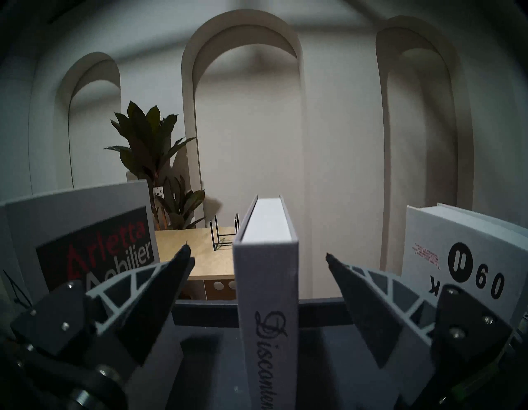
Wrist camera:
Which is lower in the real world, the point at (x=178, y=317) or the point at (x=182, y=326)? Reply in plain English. The point at (x=182, y=326) is lower.
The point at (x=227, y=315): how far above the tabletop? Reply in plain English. Its height is 3.3 cm.
